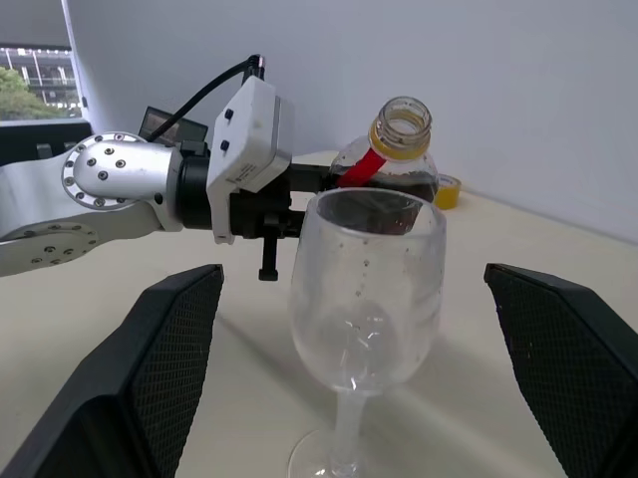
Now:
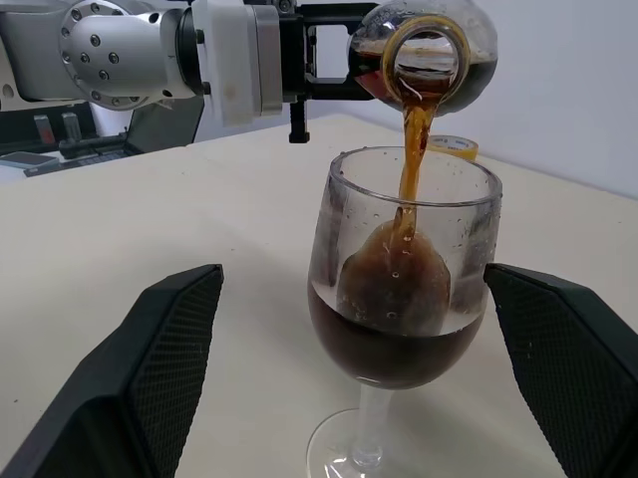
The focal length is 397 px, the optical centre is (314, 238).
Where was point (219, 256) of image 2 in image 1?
hidden
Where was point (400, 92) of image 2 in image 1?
moved
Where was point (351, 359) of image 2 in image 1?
moved
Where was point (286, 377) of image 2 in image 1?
[278, 421]
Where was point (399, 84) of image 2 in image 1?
moved
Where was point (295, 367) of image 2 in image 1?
[287, 411]
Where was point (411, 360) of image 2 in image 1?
moved
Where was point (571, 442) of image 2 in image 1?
on the gripper
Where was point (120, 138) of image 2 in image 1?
hidden
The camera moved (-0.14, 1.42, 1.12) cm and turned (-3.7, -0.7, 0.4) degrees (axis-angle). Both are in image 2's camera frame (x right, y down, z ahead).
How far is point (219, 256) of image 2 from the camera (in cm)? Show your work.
Match in image 1: hidden, so can't triangulate
Depth ≈ 41.6 cm
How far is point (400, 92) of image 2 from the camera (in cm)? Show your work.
Match in image 1: it moved, so can't triangulate
Depth ≈ 14.3 cm
